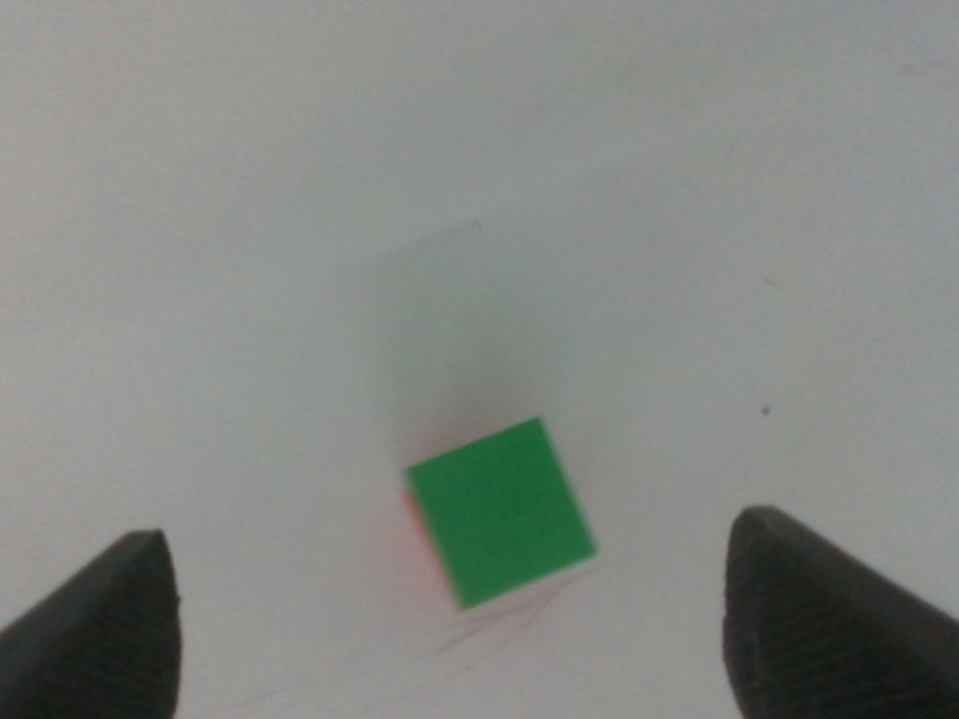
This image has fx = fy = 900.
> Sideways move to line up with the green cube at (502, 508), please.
right by 18 mm
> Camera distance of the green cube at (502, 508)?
285 mm
